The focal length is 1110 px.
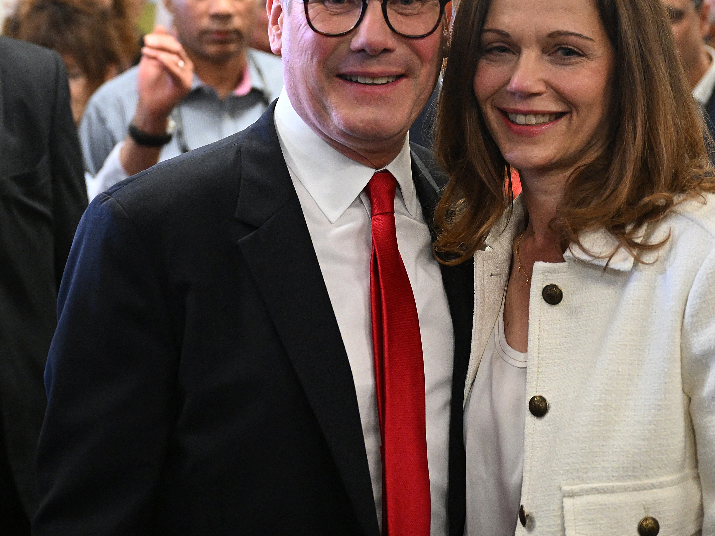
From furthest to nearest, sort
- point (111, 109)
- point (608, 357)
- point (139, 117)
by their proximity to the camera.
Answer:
point (111, 109)
point (139, 117)
point (608, 357)

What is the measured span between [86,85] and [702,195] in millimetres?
2821

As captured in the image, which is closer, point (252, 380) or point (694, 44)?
point (252, 380)

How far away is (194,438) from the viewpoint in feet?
4.81

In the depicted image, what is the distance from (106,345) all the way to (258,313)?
0.20 metres

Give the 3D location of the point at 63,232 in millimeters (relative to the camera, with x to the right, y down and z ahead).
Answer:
(-655, -80, 2522)

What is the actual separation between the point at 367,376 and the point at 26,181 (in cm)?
119

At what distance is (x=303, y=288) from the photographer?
1483 millimetres

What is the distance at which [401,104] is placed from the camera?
5.00 ft

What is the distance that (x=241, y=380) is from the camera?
145 centimetres

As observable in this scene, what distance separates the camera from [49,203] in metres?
2.48

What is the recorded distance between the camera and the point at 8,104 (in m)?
2.46

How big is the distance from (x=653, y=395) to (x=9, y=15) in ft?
11.2

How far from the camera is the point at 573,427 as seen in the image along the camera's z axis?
1.42 metres

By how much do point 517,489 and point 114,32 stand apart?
3.08 meters

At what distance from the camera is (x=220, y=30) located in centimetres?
325

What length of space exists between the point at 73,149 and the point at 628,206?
148 cm

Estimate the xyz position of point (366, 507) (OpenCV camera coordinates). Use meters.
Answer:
(0.01, 0.30, 1.43)

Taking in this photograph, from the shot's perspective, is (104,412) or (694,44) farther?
(694,44)

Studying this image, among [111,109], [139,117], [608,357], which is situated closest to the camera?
[608,357]

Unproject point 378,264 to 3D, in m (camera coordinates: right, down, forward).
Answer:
(0.03, 0.00, 1.54)

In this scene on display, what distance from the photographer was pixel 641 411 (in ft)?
4.61

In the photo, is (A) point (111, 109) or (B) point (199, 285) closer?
(B) point (199, 285)
